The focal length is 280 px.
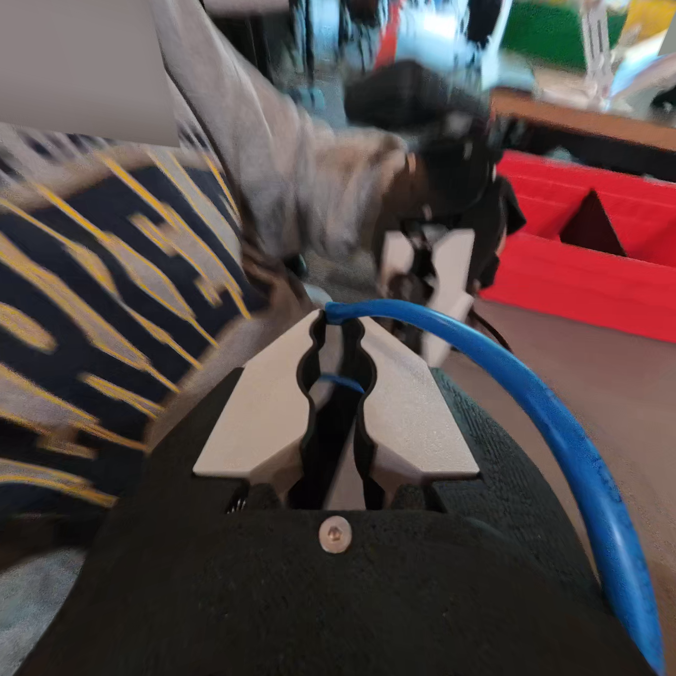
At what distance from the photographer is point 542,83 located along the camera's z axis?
2.010ft

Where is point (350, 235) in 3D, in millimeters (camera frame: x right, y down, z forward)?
(15, -122, 336)

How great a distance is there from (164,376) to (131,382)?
0.022m

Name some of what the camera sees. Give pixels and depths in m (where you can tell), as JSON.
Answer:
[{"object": "red plastic bin", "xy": [585, 263], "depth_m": 0.298}, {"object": "thick blue ethernet cord", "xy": [512, 380]}]

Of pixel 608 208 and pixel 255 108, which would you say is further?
pixel 608 208

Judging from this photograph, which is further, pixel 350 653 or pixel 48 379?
pixel 48 379

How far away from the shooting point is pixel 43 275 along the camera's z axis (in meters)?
0.149

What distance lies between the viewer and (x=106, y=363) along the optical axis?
176mm

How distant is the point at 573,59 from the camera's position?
775 millimetres

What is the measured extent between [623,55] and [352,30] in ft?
14.052

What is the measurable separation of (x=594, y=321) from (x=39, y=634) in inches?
22.26

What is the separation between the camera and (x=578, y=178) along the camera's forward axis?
408mm

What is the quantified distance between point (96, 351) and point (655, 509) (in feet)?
1.482

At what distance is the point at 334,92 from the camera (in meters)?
2.910

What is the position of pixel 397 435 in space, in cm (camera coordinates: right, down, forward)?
(1.5, 2.5, 7.2)

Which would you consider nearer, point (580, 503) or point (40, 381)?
point (580, 503)

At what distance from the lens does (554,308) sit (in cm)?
36.3

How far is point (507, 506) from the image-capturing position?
5.8 cm
